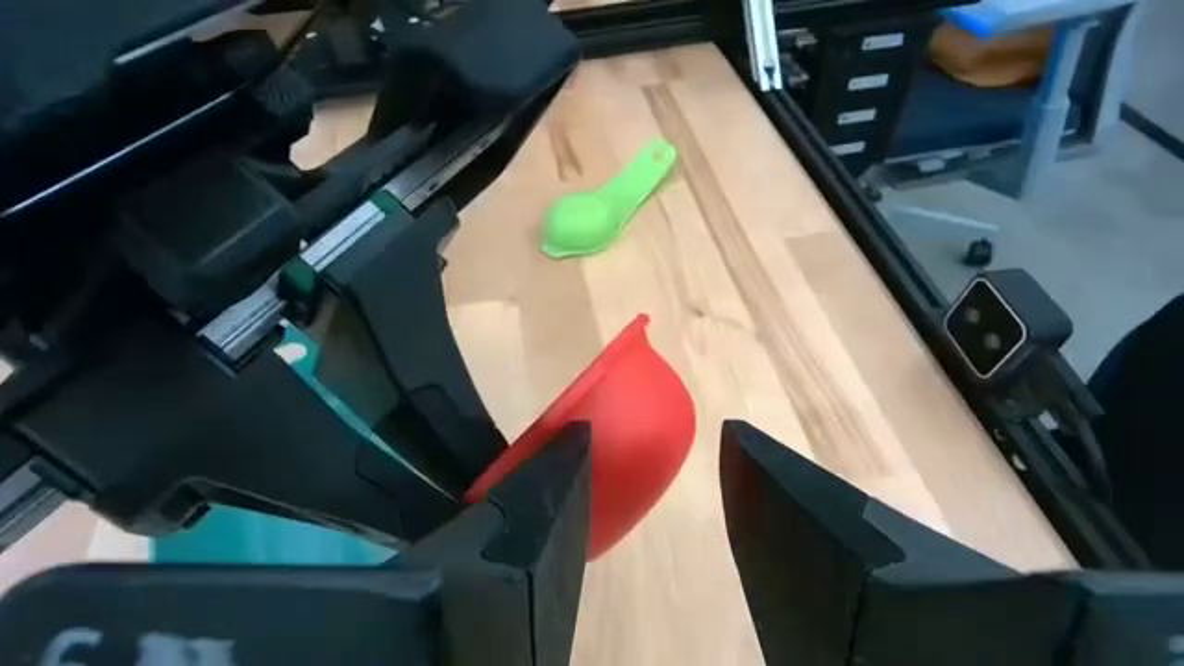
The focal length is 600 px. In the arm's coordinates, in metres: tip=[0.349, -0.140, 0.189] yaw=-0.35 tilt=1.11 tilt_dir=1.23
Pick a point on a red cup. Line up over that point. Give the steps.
Red cup: at (626, 394)
Where the gripper would land: (650, 477)
Gap right in the picture: about -0.004 m
Gap up in the picture: about 0.012 m
Picture right, in the arm's axes = (cos(yaw), sin(yaw)) = (cos(-0.35), sin(-0.35)) = (0.939, -0.343)
Picture up, in the arm's axes = (-sin(yaw), cos(yaw)) = (0.343, 0.939)
Move = gap right * picture right + gap up * picture up = -0.004 * (0.939, -0.343) + 0.012 * (0.343, 0.939) = (0.000, 0.013) m
Target = tip + move = (0.349, -0.140) + (0.000, 0.013) = (0.349, -0.127) m
Length of the move = sqrt(0.000^2 + 0.013^2) = 0.013 m
Already lined up (within 0.02 m)? 0.013 < 0.02, so yes
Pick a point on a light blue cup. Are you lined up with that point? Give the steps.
Light blue cup: at (235, 537)
Where the gripper would land: (650, 477)
Gap right in the picture: about -0.187 m
Gap up in the picture: about 0.066 m (as if seen from straight overhead; perspective puts the point's pixel below the landing spot)
Picture right, in the arm's axes = (cos(yaw), sin(yaw)) = (cos(-0.35), sin(-0.35)) = (0.939, -0.343)
Picture up, in the arm's axes = (-sin(yaw), cos(yaw)) = (0.343, 0.939)
Move = gap right * picture right + gap up * picture up = -0.187 * (0.939, -0.343) + 0.066 * (0.343, 0.939) = (-0.153, 0.126) m
Target = tip + move = (0.349, -0.140) + (-0.153, 0.126) = (0.196, -0.014) m
Length of the move = sqrt((-0.153)^2 + 0.126^2) = 0.198 m
Lined up (within 0.02 m)? 0.198 >= 0.02, so no
